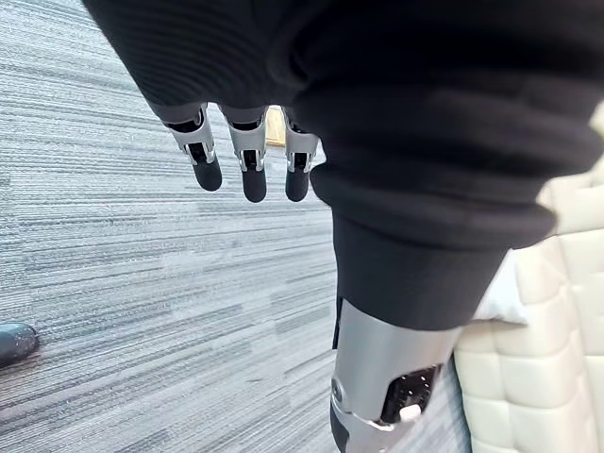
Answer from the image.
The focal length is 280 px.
sensor-to-surface at (300, 378) distance ... 29 inches
the surface at (93, 376) distance to camera ... 19 inches
the surface at (267, 315) to the surface at (96, 389) straight line ... 13 inches
distant one of the surface at (267, 315), the surface at (524, 297) ... the surface at (524, 297)
